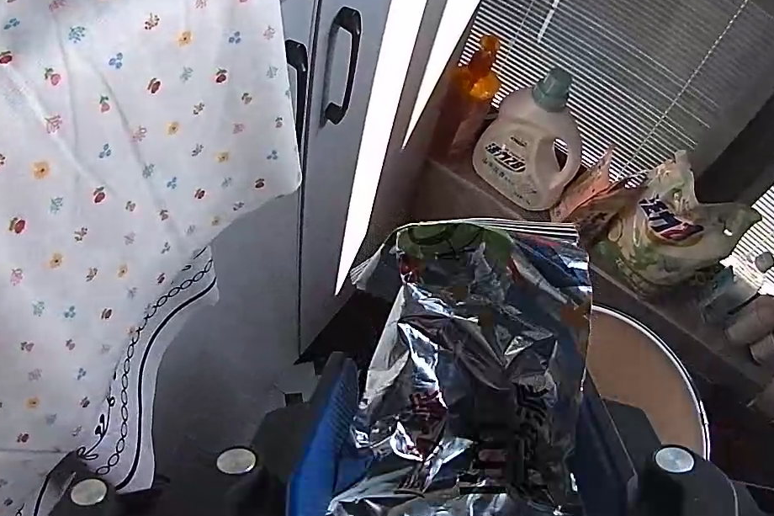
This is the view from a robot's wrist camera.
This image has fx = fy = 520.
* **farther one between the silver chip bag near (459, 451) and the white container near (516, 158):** the white container
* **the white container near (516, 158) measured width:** 15.3 centimetres
